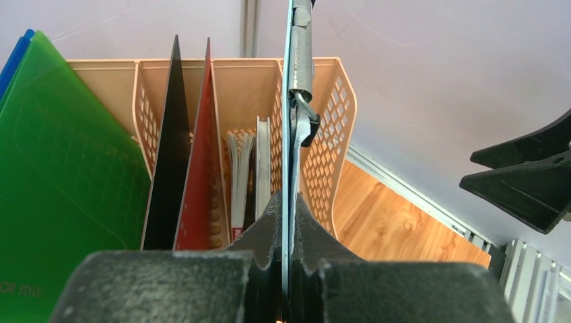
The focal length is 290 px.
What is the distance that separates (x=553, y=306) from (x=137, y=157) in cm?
77.1

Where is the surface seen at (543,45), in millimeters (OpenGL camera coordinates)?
(333, 157, -380)

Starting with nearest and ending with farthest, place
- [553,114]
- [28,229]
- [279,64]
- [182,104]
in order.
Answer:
[28,229], [182,104], [279,64], [553,114]

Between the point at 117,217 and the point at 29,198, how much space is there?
138 millimetres

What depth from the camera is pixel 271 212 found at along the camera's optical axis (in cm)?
11.2

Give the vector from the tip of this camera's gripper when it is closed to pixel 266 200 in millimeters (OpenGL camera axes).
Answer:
(-24, -22, -165)

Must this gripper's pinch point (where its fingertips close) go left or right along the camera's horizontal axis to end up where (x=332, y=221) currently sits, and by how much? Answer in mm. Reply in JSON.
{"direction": "right", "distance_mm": 66}

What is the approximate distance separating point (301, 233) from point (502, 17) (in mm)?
462

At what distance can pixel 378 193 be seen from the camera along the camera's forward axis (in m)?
0.604

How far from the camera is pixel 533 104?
429mm

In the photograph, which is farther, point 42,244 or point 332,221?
point 332,221

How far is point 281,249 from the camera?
0.265 ft

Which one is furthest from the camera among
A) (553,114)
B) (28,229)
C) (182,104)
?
(553,114)

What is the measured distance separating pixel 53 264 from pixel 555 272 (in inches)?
31.67

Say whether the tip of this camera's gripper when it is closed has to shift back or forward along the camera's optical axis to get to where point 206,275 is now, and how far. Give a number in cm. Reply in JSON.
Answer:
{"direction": "back", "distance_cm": 11.7}

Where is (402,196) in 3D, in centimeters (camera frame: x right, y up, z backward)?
(23.6, -6.8, -61.2)

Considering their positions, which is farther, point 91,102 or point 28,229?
point 91,102

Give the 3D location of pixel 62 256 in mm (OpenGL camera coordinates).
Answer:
(-198, -80, -250)

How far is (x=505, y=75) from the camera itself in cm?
42.7

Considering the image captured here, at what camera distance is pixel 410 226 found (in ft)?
1.888

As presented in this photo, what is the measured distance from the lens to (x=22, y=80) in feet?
0.783

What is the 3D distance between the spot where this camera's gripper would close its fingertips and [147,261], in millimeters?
117

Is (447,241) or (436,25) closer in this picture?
(436,25)

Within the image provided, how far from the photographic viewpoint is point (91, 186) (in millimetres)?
307

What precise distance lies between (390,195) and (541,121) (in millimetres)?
275

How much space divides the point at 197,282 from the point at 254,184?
0.305 m

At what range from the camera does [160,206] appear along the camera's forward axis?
22.4 cm
